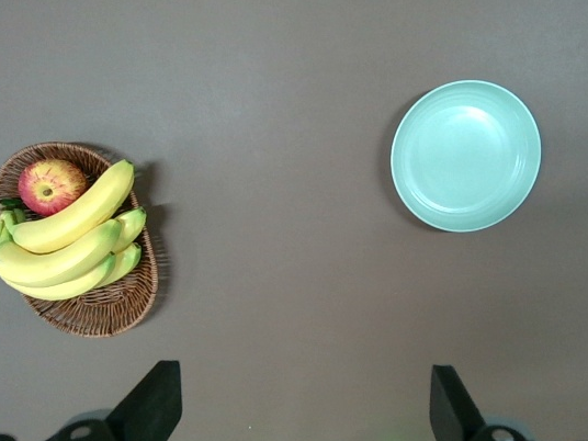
Q1. The pale mint-green plate located at (465,151): how wide?
A1. I'd put it at 199 mm.

Q2. Which one's further back, the red-yellow apple or the brown wicker basket?
A2. The brown wicker basket is more distant.

Q3. What distance is the pale mint-green plate located at (465,151) from the camera at?
A3. I'd estimate 578 mm.

